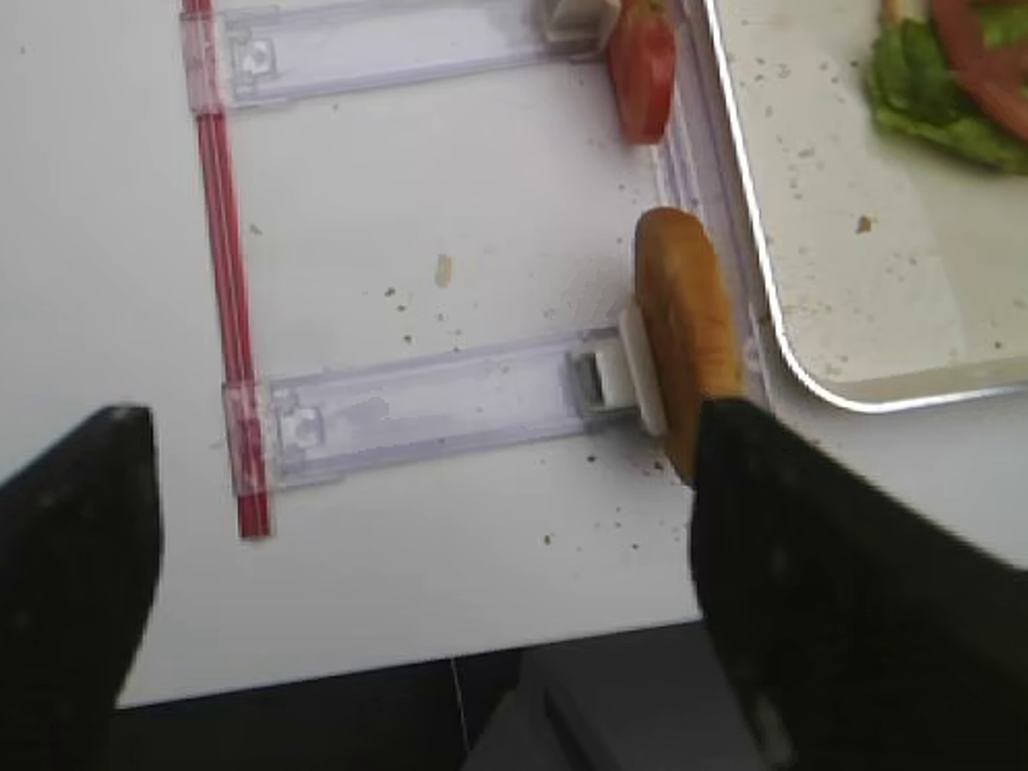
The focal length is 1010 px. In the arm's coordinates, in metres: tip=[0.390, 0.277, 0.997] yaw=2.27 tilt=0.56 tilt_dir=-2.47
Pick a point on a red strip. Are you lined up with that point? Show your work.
Red strip: at (214, 131)
Going straight down, the gripper lands at: (406, 442)
Gap right in the picture ≈ -0.070 m
Gap up in the picture ≈ 0.114 m
Picture right, in the arm's axes = (cos(yaw), sin(yaw)) = (cos(2.27), sin(2.27)) = (-0.644, 0.765)
Picture up, in the arm's axes = (-sin(yaw), cos(yaw)) = (-0.765, -0.644)
Move = gap right · picture right + gap up · picture up = -0.070 · (-0.644, 0.765) + 0.114 · (-0.765, -0.644) = (-0.042, -0.127) m
Goal = tip + move = (0.390, 0.277) + (-0.042, -0.127) = (0.348, 0.150) m
Distance to move = √((-0.042)² + (-0.127)²) = 0.134 m
Lined up (within 0.02 m)? 0.134 ≥ 0.02, so no
